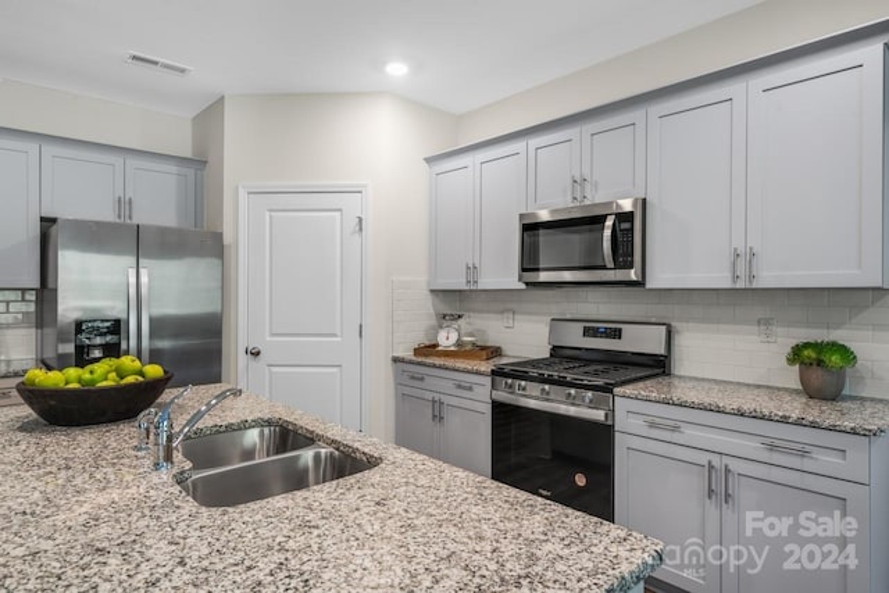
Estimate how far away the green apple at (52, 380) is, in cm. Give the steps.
Endpoints: (35, 380), (65, 380)
Real size ≈ 8.4 cm
Apparent size = 65 - 35 = 30 px
Focal length ≈ 530 px
Depth = focal length * real size / apparent size = 530 * 8.4 / 30 = 148.4 cm
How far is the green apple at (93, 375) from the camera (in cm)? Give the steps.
Endpoints: (82, 372), (109, 372)
Real size ≈ 8.2 cm
Apparent size = 109 - 82 = 27 px
Depth = focal length * real size / apparent size = 530 * 8.2 / 27 = 161.0 cm
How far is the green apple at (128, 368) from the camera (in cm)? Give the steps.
Endpoints: (114, 367), (142, 367)
Real size ≈ 8.7 cm
Apparent size = 142 - 114 = 28 px
Depth = focal length * real size / apparent size = 530 * 8.7 / 28 = 164.7 cm
